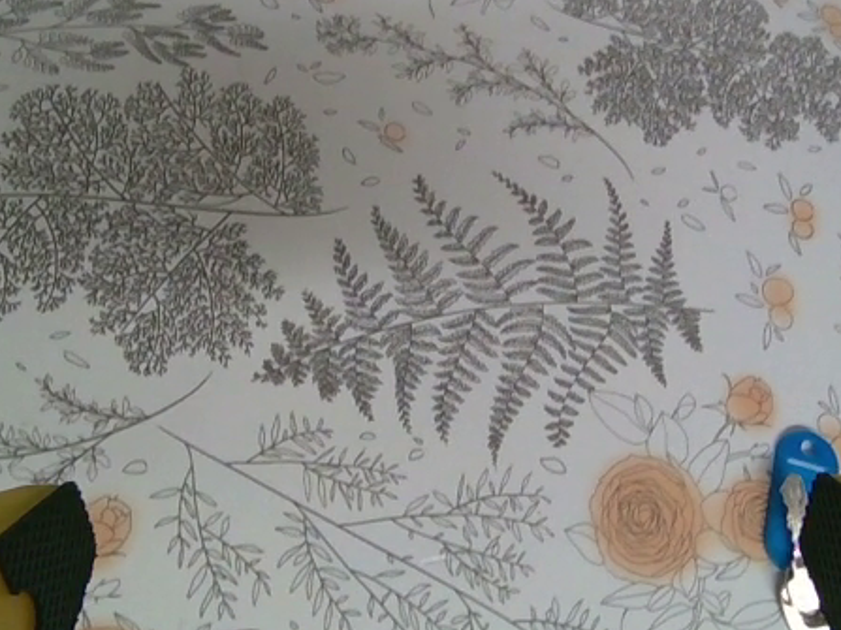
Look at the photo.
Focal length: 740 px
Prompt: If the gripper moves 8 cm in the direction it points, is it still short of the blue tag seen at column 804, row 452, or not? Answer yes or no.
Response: yes

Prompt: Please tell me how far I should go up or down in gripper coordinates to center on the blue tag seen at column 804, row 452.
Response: down: 10.7 cm

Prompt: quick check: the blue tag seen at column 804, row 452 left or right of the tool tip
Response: right

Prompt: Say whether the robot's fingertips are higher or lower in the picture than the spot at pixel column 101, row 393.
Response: lower

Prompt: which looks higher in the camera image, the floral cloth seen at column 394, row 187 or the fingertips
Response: the floral cloth seen at column 394, row 187

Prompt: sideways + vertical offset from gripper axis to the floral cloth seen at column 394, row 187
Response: left: 1.6 cm, down: 2.5 cm

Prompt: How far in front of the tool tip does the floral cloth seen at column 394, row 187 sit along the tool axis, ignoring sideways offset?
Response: 17.8 cm

